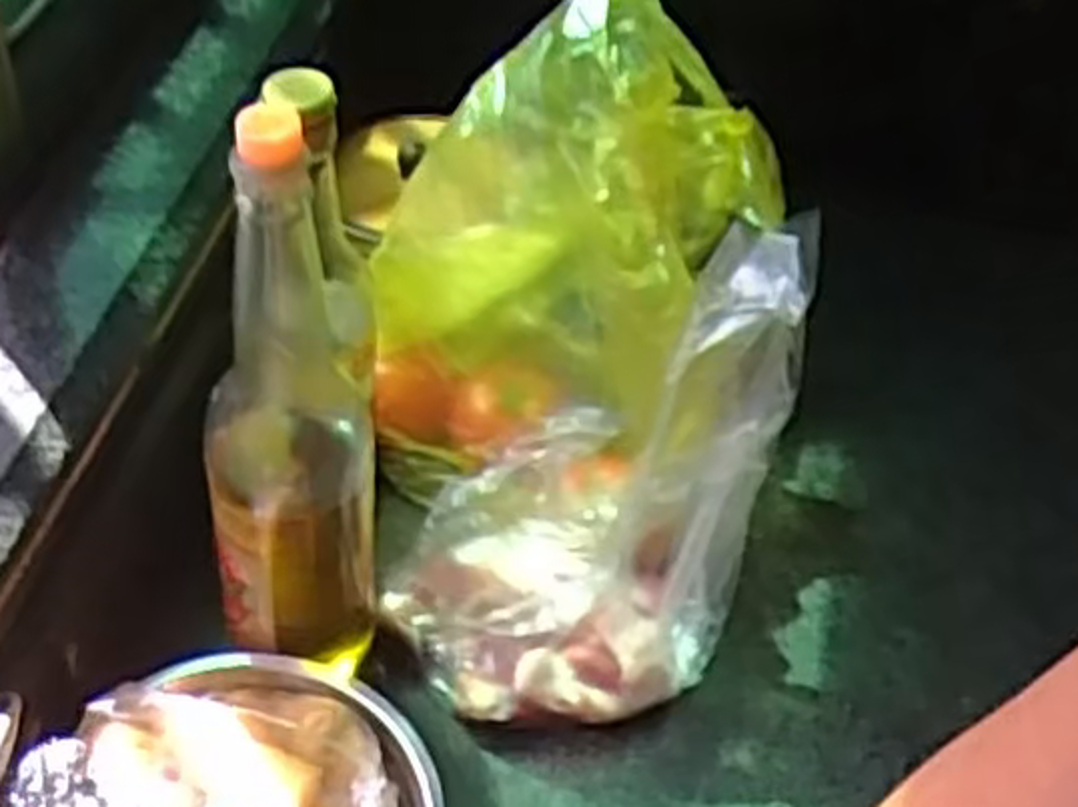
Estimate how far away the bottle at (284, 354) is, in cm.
57.5
